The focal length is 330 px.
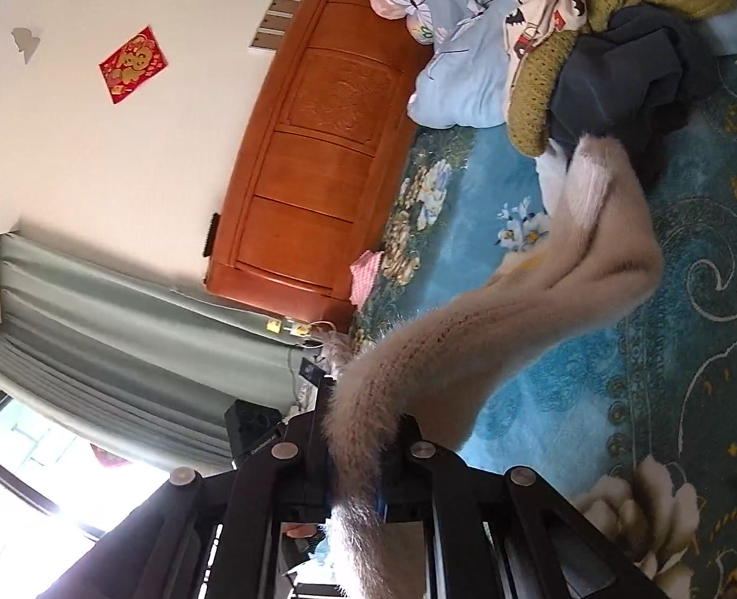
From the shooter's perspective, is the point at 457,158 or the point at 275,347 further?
the point at 275,347

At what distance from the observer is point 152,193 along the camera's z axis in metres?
1.169

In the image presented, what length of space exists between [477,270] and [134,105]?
1.587m

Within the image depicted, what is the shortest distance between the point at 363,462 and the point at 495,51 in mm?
633

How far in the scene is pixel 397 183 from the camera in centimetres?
115.1

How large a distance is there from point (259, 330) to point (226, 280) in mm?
279

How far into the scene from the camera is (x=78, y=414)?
37.85 inches

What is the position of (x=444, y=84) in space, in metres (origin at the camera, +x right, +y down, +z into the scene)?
(0.162, -0.437, 0.556)

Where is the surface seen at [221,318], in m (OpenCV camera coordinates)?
(-0.637, 0.081, 1.325)

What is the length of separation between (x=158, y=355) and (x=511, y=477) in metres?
1.646

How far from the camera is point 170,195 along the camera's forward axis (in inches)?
46.71

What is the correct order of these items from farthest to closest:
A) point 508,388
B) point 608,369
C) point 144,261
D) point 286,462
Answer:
point 144,261, point 508,388, point 608,369, point 286,462

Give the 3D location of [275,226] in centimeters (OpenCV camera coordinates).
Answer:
(-33.6, -26.8, 114.9)

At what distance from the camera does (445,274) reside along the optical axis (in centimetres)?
64.8

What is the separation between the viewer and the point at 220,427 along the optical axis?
1.361 m

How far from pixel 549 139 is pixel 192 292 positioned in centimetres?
141.8

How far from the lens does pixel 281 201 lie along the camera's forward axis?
112.4cm

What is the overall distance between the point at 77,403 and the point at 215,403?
71.7cm

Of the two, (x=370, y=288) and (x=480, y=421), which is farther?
(x=370, y=288)

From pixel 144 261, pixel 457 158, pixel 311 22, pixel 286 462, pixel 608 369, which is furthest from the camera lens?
pixel 144 261

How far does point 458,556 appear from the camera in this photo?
0.047 meters

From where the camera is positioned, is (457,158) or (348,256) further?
(348,256)

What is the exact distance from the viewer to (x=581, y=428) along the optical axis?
246 millimetres
